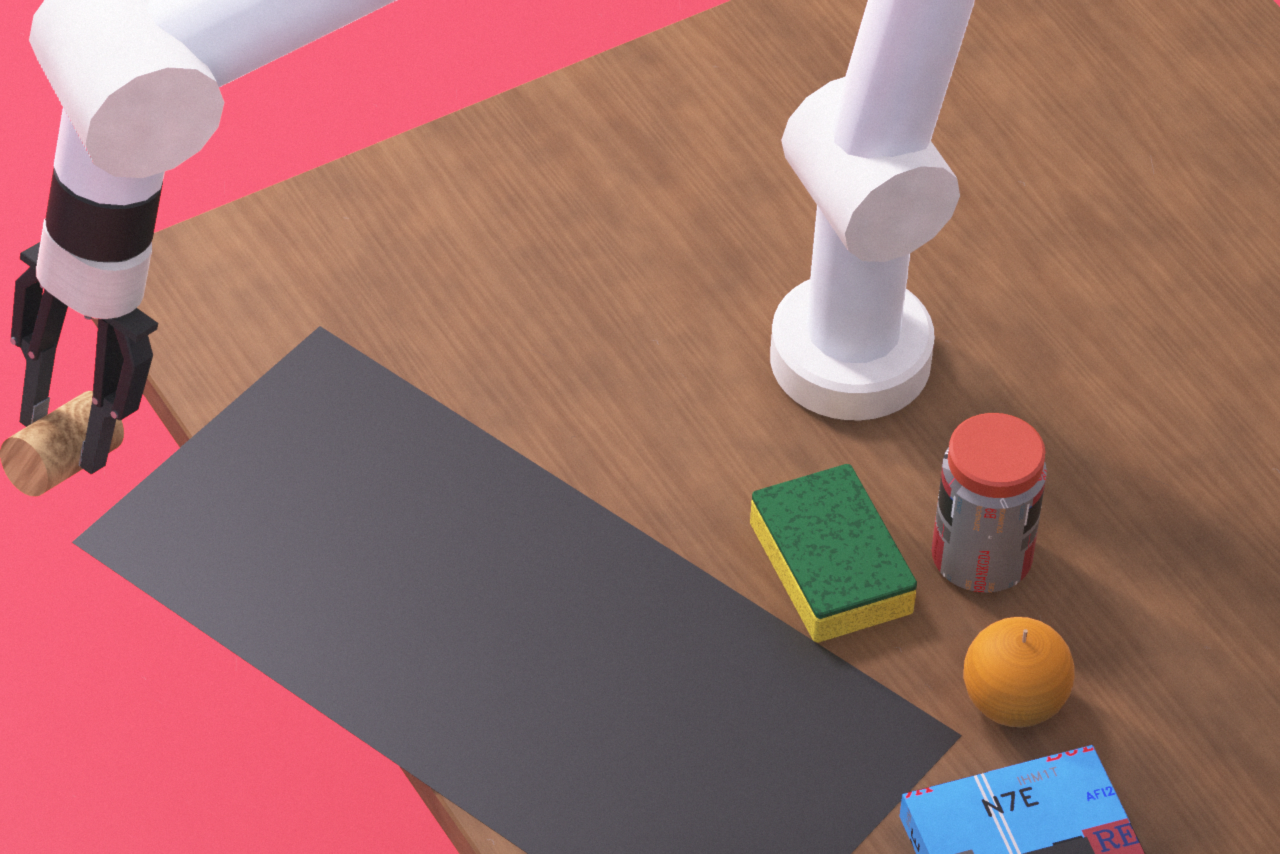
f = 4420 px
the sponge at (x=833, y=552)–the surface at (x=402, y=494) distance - 0.3 meters.
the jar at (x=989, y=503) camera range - 2.7 meters.
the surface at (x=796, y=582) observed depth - 2.8 meters.
